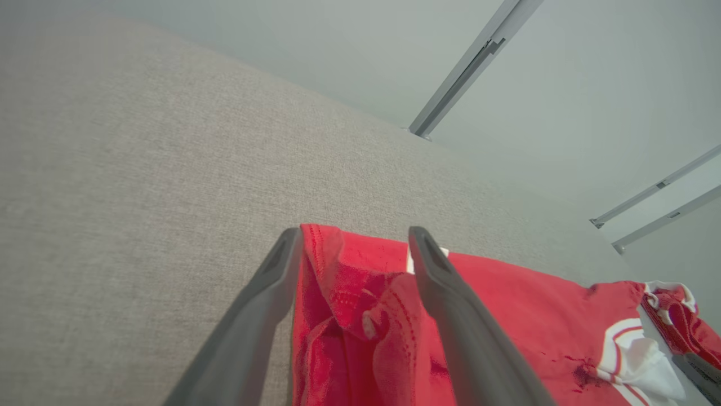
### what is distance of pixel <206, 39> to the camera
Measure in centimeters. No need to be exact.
48 cm

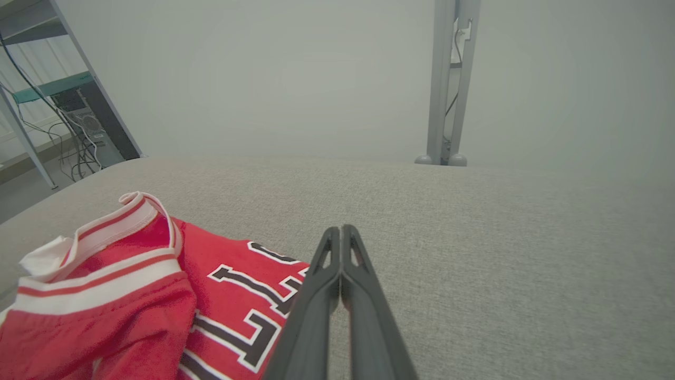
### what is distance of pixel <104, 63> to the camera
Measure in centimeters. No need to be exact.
76 cm

